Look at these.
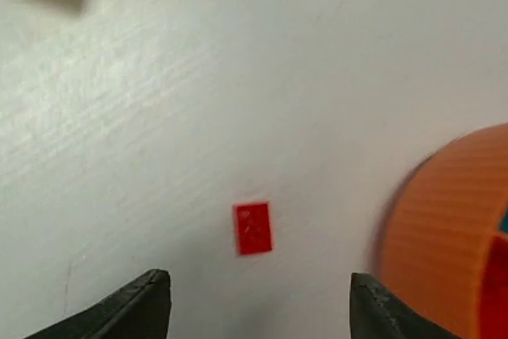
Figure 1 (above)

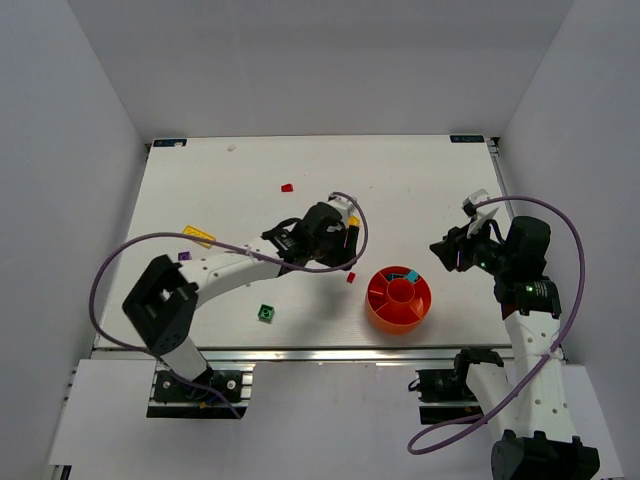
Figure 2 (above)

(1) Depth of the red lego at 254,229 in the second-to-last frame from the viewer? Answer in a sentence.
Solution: The distance between the lens and the red lego at 254,229 in the second-to-last frame is 24.1 cm.
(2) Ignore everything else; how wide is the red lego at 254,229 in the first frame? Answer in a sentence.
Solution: The span of the red lego at 254,229 in the first frame from edge to edge is 1.8 cm.
